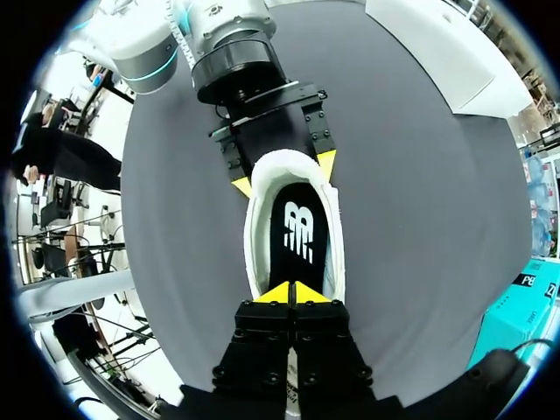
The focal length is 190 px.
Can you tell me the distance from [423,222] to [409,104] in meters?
0.18

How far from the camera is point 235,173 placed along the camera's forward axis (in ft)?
0.64

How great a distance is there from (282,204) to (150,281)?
0.30 metres

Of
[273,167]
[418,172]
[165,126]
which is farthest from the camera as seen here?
[165,126]

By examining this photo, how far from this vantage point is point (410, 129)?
0.676 ft

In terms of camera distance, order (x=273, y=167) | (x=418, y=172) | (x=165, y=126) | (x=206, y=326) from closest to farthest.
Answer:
1. (x=273, y=167)
2. (x=418, y=172)
3. (x=206, y=326)
4. (x=165, y=126)

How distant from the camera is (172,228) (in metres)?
0.24

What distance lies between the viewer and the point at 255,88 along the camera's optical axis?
0.13 m

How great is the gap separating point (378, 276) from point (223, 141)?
24.7 cm

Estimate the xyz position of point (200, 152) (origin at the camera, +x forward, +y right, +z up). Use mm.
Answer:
(242, -140, 95)

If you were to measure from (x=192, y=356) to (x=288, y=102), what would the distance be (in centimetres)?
43.1

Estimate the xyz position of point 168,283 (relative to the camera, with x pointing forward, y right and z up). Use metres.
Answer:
(0.241, -0.210, -0.115)

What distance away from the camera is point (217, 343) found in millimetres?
228

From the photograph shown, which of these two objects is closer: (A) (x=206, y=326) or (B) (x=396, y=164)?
(B) (x=396, y=164)

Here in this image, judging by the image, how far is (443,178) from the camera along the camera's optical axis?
0.648 ft

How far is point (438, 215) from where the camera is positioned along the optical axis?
0.647 feet

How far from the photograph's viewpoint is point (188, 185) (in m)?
0.24

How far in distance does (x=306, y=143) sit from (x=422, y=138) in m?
0.17

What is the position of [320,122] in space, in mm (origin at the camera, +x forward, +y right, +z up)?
(164, 27, 93)

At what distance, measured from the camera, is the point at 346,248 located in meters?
0.21

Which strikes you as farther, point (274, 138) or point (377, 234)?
point (274, 138)

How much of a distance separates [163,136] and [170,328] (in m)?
0.36
